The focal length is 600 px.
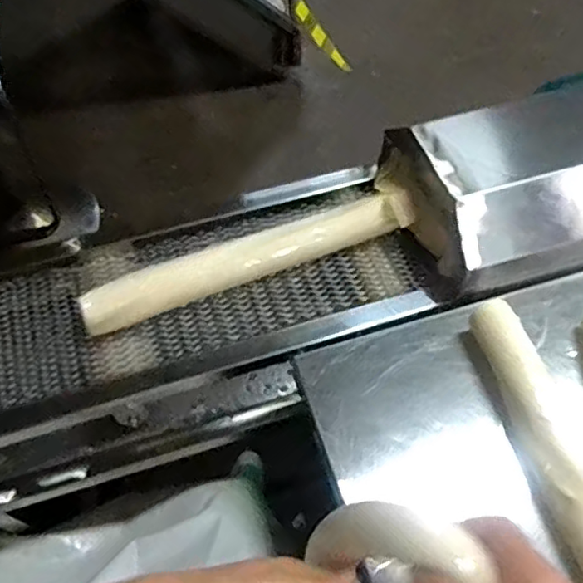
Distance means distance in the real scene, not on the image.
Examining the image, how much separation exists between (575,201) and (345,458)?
334mm

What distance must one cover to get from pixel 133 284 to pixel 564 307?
43.9 cm

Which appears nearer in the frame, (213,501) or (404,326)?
(404,326)

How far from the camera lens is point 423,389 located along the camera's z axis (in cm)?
56.9

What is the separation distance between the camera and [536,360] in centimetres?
54.3

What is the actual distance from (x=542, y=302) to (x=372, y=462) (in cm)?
24.6

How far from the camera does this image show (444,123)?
1.995 feet

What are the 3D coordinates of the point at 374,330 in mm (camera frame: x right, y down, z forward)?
(85, 40, 605)

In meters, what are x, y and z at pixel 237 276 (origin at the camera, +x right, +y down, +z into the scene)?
(-0.057, -0.015, 0.630)

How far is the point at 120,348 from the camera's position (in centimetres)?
60.5

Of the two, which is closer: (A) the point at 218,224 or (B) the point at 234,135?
(A) the point at 218,224

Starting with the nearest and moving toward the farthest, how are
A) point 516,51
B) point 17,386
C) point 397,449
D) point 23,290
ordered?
point 397,449 → point 17,386 → point 23,290 → point 516,51

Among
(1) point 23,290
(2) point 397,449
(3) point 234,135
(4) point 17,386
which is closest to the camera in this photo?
(2) point 397,449

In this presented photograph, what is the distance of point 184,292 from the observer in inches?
24.25

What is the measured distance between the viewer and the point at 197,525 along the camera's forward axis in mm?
667

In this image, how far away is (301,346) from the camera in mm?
594

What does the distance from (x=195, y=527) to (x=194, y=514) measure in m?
0.023

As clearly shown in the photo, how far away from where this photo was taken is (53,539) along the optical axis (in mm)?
726

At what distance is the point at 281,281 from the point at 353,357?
4.51 inches

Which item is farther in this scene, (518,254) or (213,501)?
(213,501)

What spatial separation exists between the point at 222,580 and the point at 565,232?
0.449 m

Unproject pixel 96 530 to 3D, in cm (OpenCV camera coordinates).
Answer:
(-24.2, 29.7, 74.4)

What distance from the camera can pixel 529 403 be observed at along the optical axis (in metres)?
0.528
